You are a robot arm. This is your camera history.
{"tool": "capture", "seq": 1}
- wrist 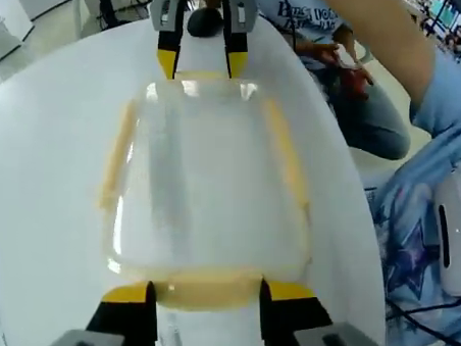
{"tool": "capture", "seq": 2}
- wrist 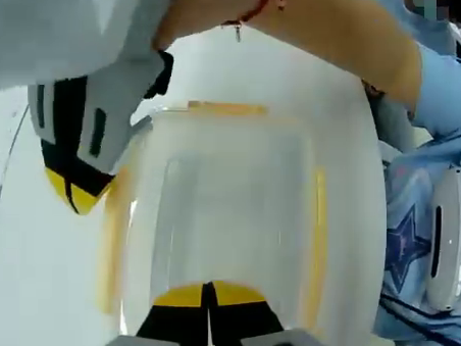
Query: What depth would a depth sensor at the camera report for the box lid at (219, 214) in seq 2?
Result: ~20.7 cm.
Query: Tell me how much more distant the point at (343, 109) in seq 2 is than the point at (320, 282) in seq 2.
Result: ~6.5 cm.
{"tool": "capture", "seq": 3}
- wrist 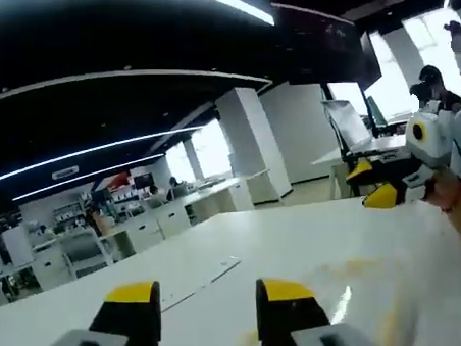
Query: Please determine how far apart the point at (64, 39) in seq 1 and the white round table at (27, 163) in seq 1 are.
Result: ~249.9 cm.
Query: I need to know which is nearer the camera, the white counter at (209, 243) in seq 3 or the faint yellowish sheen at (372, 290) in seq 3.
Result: The faint yellowish sheen.
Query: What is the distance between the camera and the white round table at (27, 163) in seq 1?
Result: ~22.0 cm.
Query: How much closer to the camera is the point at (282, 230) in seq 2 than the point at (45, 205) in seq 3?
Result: 359.2 cm.
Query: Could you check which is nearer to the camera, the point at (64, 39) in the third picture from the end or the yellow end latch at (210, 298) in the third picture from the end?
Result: The yellow end latch at (210, 298) in the third picture from the end.
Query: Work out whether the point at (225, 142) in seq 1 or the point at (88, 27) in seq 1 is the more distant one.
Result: The point at (88, 27) in seq 1.
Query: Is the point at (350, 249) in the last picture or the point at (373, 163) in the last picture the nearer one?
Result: The point at (373, 163) in the last picture.
